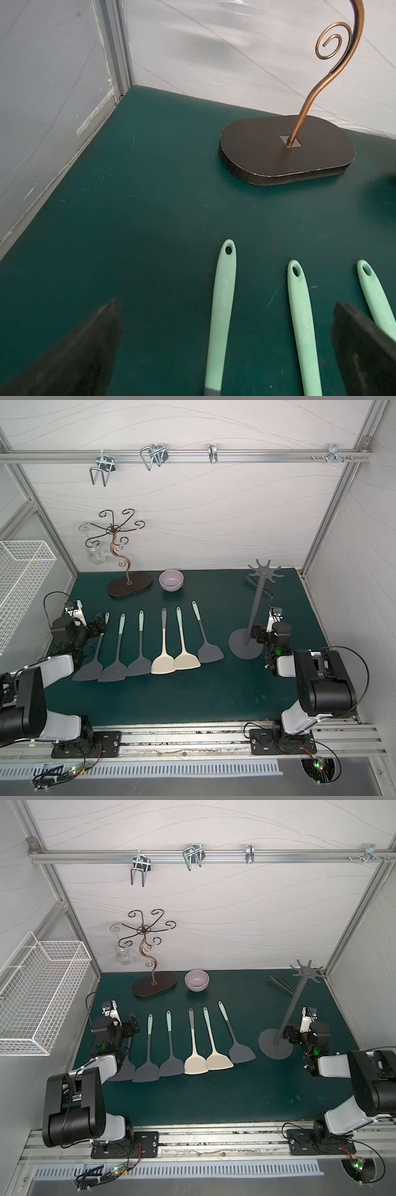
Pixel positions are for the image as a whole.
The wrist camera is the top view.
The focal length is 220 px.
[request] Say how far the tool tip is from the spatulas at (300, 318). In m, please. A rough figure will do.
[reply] 0.13 m.
